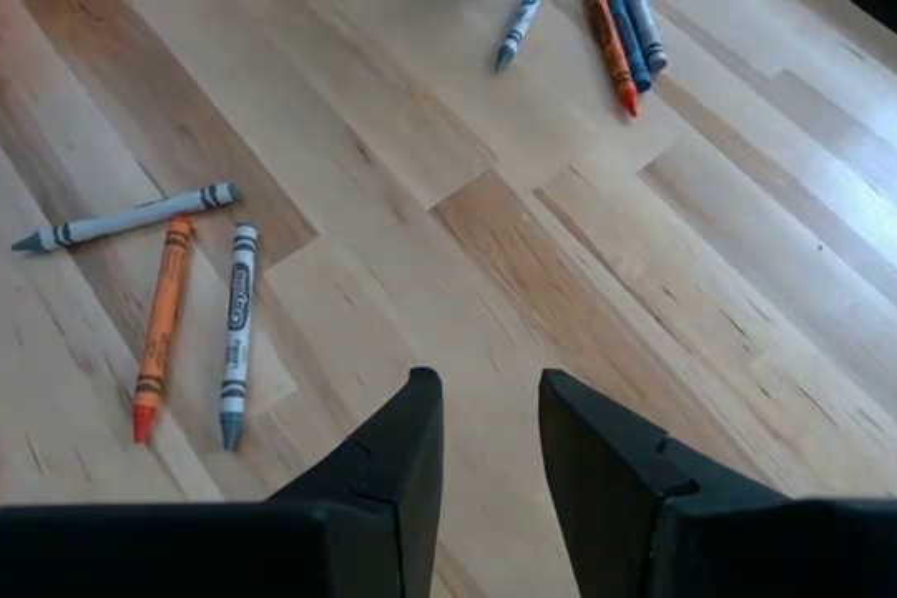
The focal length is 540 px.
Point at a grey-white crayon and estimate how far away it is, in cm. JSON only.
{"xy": [65, 235], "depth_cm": 22.0}
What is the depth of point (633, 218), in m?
0.244
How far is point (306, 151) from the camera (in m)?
0.248
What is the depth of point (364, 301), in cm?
22.4
